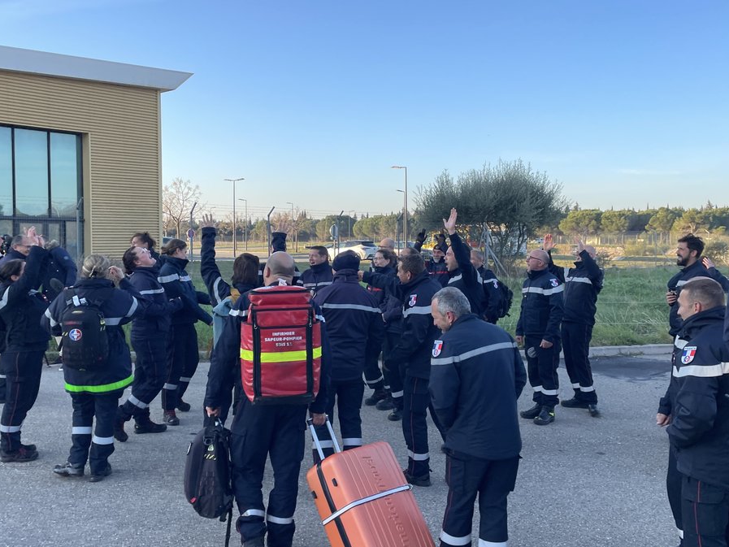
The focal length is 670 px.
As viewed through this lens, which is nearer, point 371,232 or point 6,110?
point 6,110

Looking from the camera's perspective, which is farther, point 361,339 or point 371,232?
point 371,232

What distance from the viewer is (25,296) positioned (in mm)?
5827

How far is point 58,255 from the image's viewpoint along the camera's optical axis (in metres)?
7.05

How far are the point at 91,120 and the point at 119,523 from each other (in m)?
21.7

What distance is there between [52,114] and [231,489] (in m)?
21.9

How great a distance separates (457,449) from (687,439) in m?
1.19

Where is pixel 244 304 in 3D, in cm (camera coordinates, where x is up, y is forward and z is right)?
(-20, 431, -78)

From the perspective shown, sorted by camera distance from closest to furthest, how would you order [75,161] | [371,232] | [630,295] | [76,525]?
[76,525]
[630,295]
[75,161]
[371,232]

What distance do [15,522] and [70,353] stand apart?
1.22 metres

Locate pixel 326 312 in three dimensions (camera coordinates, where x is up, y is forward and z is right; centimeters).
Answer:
(-33, 557, -32)

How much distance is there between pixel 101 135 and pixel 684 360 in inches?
932

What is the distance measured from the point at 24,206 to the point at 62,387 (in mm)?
16503

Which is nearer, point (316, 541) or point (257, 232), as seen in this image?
point (316, 541)

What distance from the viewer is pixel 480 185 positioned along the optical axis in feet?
87.1

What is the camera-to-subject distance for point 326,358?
4.51 m

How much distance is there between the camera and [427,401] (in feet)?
18.1

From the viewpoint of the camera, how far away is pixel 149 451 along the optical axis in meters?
6.15

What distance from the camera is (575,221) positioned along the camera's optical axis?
7251 centimetres

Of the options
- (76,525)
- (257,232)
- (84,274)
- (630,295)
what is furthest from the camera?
(257,232)

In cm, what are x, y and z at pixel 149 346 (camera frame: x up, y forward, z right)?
(-72, 656, -212)

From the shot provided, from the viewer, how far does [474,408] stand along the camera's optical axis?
3813 mm

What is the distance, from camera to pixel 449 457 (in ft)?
13.0
